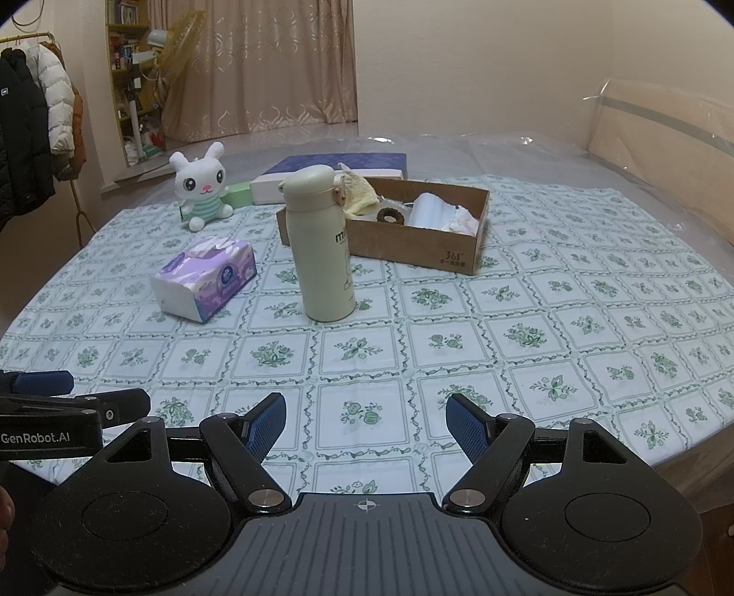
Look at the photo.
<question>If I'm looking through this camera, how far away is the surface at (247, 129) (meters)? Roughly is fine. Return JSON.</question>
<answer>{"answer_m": 1.9}</answer>
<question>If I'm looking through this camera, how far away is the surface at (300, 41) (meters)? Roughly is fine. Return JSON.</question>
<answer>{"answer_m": 1.6}</answer>
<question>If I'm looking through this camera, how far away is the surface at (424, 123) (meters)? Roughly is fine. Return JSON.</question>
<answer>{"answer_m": 1.4}</answer>
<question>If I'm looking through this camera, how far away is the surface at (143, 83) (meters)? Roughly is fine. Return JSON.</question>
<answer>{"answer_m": 1.3}</answer>
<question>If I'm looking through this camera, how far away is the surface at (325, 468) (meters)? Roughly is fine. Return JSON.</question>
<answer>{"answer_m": 0.3}</answer>
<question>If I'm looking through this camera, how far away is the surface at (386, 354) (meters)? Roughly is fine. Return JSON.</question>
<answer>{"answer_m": 0.4}</answer>
